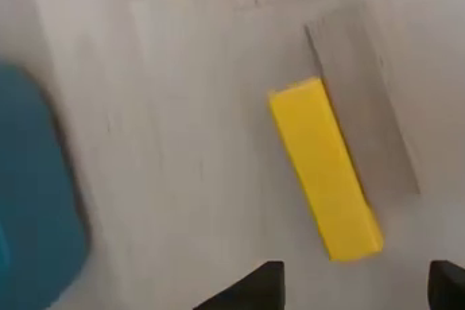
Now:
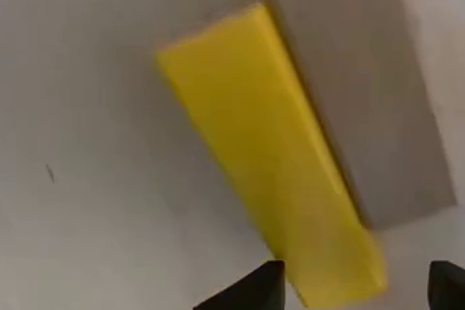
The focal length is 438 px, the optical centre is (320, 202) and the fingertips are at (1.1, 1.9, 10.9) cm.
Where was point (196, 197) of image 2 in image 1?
[274, 185]
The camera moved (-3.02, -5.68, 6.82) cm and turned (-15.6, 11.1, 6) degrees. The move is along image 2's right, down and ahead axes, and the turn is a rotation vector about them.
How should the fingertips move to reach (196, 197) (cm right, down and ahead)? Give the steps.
In image 1: (274, 185)
Lens distortion: small
Corrected for the turn = (274, 185) rotated by (15.6, -11.1, -6) degrees = (172, 68)
Shift in y = 68 - 197 = -129 px
Pixels from centre = 68 - 202 = -134 px
Depth = (focal length · move down - pixels from centre · move ahead) / shift = (438 · (-5.68) - (-134) · 6.82) / (-129) = (-2487.84 - (-913.88)) / (-129) = -1573.96 / (-129) = 12.2 cm
Right of the camera = (x - centre x) · depth / focal length = (196 - 320) · 12.2 / 438 = -3.5 cm
Down from the camera = (y - centre y) · depth / focal length = (197 - 202) · 12.2 / 438 = -0.1 cm
Offset = (right, down, depth) - fingertips = (-3.5, -0.1, 12.2) - (1.1, 1.9, 10.9) = (-4.6, -2.0, 1.3) cm
Between the fingers? no
